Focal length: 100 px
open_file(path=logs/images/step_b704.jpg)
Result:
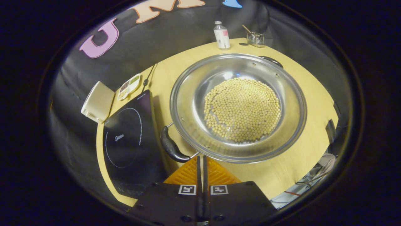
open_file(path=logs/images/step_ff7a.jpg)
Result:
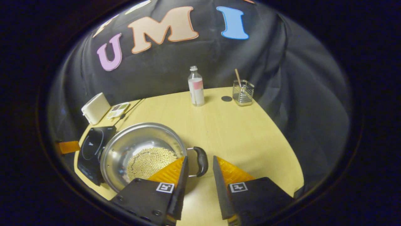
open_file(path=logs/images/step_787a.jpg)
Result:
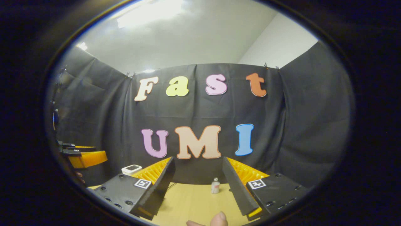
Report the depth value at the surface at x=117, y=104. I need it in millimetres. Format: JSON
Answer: {"value_mm": 753}
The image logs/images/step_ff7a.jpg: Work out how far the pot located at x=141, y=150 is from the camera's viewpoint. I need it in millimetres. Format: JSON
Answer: {"value_mm": 273}
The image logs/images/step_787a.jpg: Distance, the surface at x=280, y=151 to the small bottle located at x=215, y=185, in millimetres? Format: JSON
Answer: {"value_mm": 669}
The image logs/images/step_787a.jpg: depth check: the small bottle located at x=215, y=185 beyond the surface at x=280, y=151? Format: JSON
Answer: {"value": false}
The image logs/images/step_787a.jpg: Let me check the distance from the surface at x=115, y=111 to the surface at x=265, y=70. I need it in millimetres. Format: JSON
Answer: {"value_mm": 1625}
